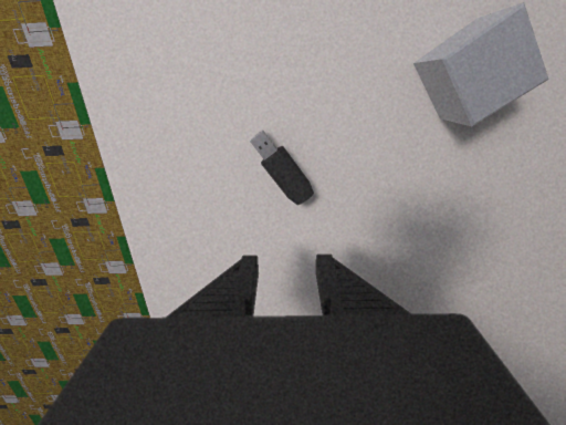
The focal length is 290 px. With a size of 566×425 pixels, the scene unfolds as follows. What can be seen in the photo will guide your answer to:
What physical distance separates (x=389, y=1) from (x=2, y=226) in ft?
5.26

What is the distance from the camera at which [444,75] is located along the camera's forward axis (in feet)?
0.37

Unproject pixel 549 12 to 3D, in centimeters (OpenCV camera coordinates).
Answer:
(11.5, -8.6, 12.5)

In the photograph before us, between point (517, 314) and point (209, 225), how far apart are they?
0.686 feet

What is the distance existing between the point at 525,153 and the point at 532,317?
11.6cm

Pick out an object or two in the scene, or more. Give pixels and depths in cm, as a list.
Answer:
- block (483, 66): 10.8 cm
- plug (282, 169): 14.4 cm

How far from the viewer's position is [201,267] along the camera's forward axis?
184 millimetres

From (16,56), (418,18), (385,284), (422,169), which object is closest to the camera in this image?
(418,18)

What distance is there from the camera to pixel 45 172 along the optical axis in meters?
1.09

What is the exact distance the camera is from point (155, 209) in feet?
0.55

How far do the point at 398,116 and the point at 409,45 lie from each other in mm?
31

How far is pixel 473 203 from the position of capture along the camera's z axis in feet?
0.53

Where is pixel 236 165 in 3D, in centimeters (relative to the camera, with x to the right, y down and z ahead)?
(-2.5, -2.5, 15.6)

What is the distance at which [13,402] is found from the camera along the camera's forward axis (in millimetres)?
1660

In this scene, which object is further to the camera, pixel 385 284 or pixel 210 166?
pixel 385 284

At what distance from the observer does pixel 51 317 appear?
1.39m

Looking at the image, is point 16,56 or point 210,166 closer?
point 210,166

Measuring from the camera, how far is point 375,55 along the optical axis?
13.3 centimetres
